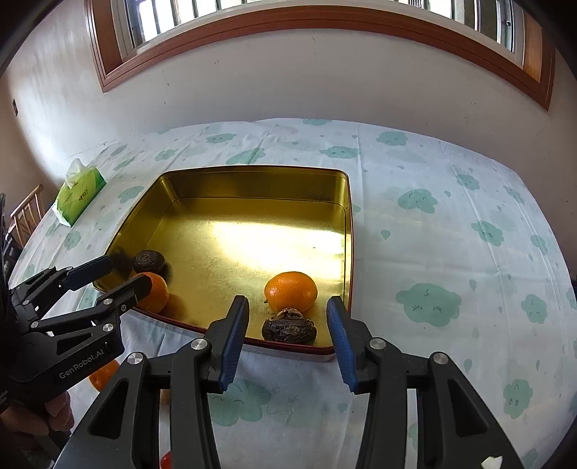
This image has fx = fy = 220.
**Between point column 269, row 83 and point column 107, row 312, which is nearer the lens?
1: point column 107, row 312
2: point column 269, row 83**
1

**Between point column 448, row 143 and point column 338, row 230, which is nearer the lens?
1: point column 448, row 143
2: point column 338, row 230**
2

**Between point column 283, row 304 and point column 293, row 199, which is nearer the lens?
1: point column 293, row 199
2: point column 283, row 304**
2

**camera to point column 146, row 210 distance pls
1: 19.0 inches
2: 9.3 inches**
2

**How far from point column 338, row 230 is point column 269, row 83?
1: 9.3 inches
2: 18.7 inches**
2

**What distance is there between point column 448, row 143 and point column 293, row 199?
1: 9.4 inches
2: 24.8 inches
3: 15.3 inches**
3

